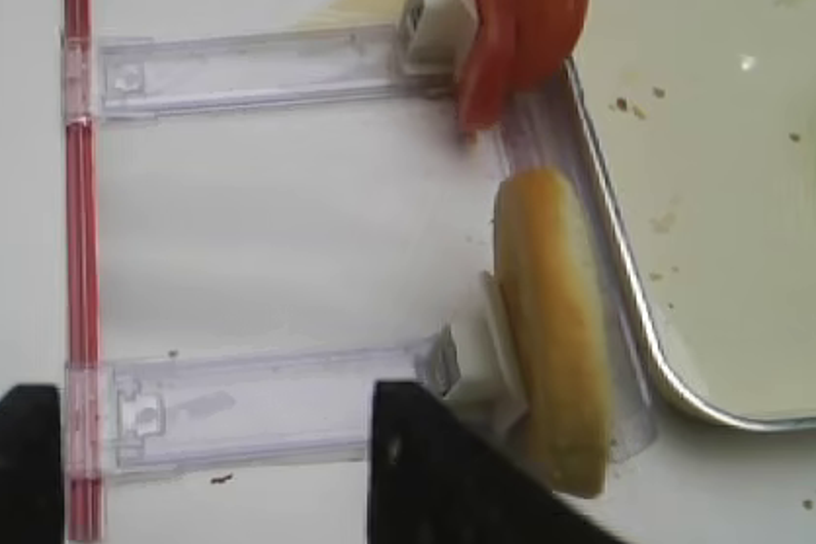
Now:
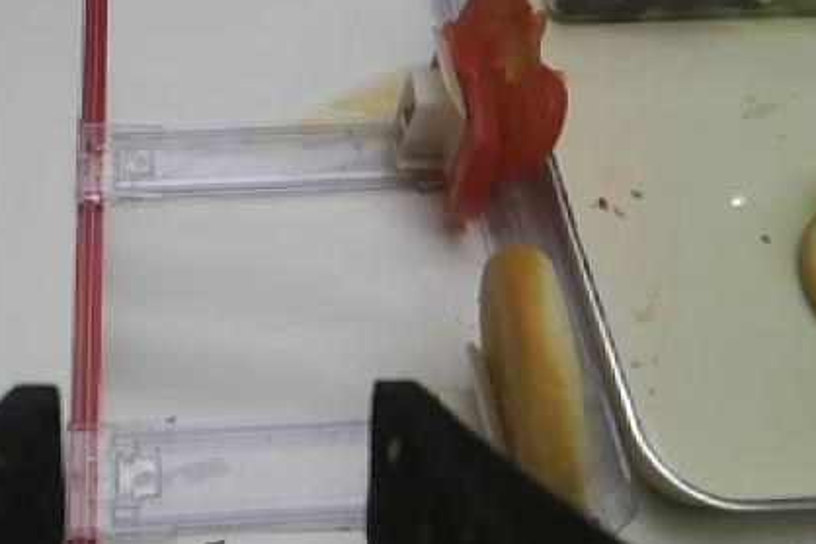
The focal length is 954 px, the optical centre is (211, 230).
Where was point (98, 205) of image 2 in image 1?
[86, 127]
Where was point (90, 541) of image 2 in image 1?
[94, 481]
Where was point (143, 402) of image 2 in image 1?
[142, 333]
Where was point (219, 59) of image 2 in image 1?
out of view
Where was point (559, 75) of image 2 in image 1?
out of view
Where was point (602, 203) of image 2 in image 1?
[621, 104]
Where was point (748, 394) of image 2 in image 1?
[773, 305]
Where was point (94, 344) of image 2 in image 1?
[89, 277]
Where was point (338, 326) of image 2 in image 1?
[343, 249]
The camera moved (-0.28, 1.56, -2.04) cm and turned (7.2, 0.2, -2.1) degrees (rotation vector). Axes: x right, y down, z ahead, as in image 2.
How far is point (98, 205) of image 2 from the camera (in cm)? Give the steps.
In image 1: (86, 127)
Lens distortion: small
Without the rotation = (86, 127) rotated by (-7.2, -0.2, 2.1) degrees = (85, 243)
Disparity in y = 243 - 205 = 38 px
Pixels from centre = 243 - 230 = 13 px
Depth = (focal length * move down - pixels from centre * move ahead) / disparity = (954 * 1.56 - 13 * (-2.04)) / 38 = (1488.24 - (-26.52)) / 38 = 1514.76 / 38 = 39.9 cm
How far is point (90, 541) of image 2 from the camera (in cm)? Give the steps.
In image 1: (94, 481)
Lens distortion: small
Without the rotation = (94, 481) rotated by (-7.2, -0.2, 2.1) degrees = (74, 610)
Disparity in y = 610 - 541 = 69 px
Pixels from centre = 610 - 230 = 380 px
Depth = (focal length * move down - pixels from centre * move ahead) / disparity = (954 * 1.56 - 380 * (-2.04)) / 69 = (1488.24 - (-775.2)) / 69 = 2263.44 / 69 = 32.8 cm
